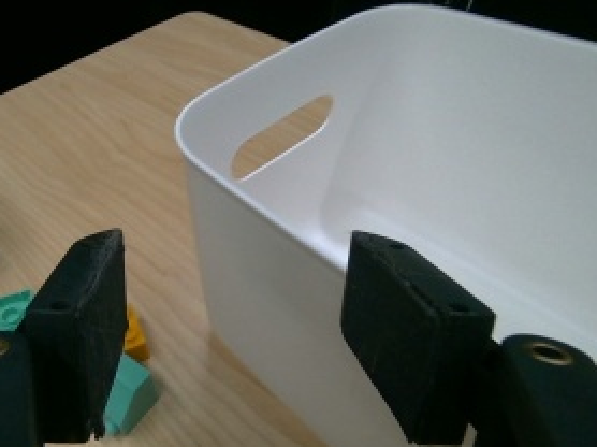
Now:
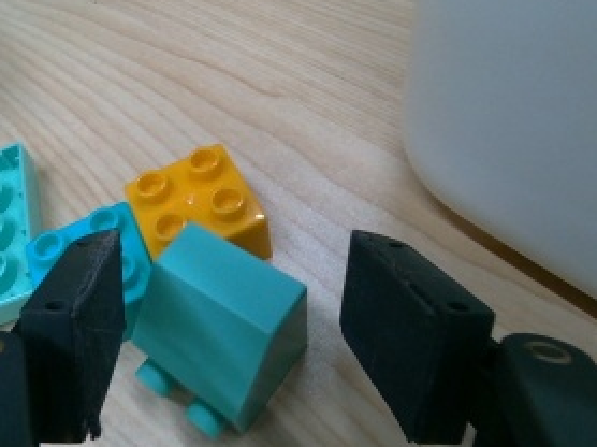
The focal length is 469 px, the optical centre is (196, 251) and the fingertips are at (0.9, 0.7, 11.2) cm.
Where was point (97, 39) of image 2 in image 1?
[74, 223]
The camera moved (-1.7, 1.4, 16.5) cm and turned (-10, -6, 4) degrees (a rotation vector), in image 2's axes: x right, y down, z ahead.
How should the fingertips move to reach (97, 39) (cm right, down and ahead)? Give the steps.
Match in image 1: (74, 223)
Lens distortion: small
With the camera's turn undone = (74, 223) rotated by (10, 6, -4) degrees = (118, 148)
Shift in y = 148 − 39 = 109 px
Pixels from centre = 148 − 251 = -103 px
Depth = (focal length × move down − pixels from centre × move ahead) / shift = (469 × 1.4 − (-103) × 16.5) / 109 = (656.6 − (-1699.5)) / 109 = 2356.1 / 109 = 21.6 cm
Right of the camera = (x − centre x) × depth / focal length = (97 − 196) × 21.6 / 469 = -4.6 cm
Down from the camera = (y − centre y) × depth / focal length = (39 − 251) × 21.6 / 469 = -9.8 cm
Offset = (right, down, depth) − fingertips = (-4.6, -9.8, 21.6) − (0.9, 0.7, 11.2) = (-5.5, -10.5, 10.4) cm
Between the fingers? no
